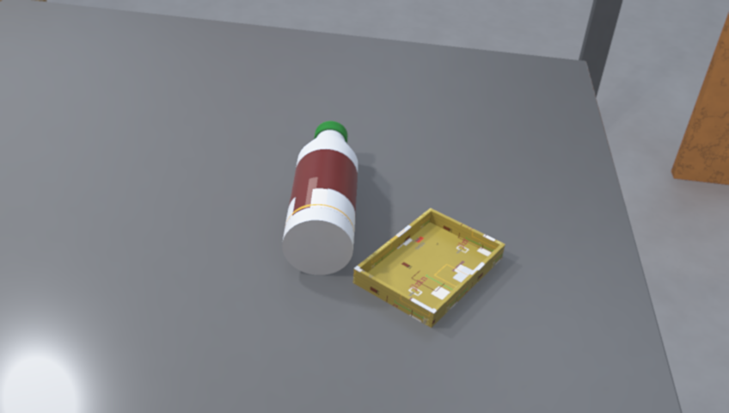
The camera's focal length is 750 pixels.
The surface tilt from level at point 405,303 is 89°.
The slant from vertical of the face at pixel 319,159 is 78°.
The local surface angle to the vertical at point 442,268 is 90°.
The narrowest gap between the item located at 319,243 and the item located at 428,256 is 0.007 meters.
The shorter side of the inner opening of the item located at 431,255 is 0.065 meters.
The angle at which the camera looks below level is 36°.
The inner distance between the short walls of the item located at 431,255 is 0.096 meters.
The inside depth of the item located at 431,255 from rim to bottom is 0.012 meters.
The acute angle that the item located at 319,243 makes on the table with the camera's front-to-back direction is 1°.
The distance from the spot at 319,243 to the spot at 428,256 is 0.092 meters.
